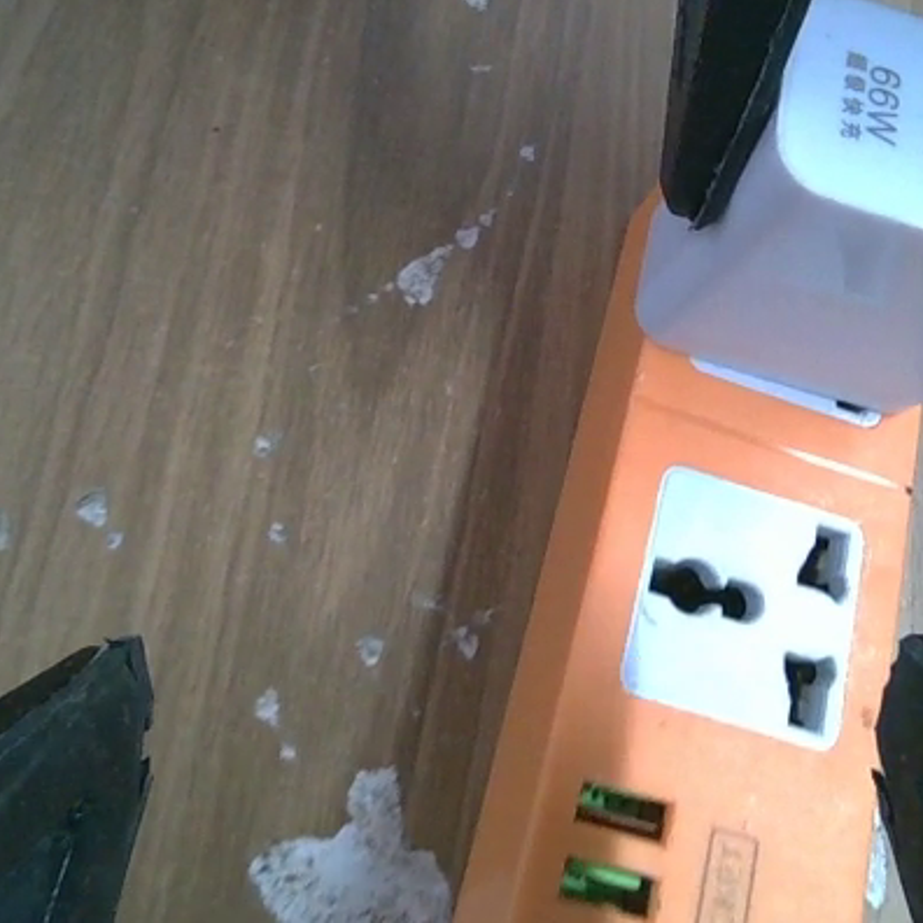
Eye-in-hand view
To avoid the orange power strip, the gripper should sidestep left.
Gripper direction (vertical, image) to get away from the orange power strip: up.
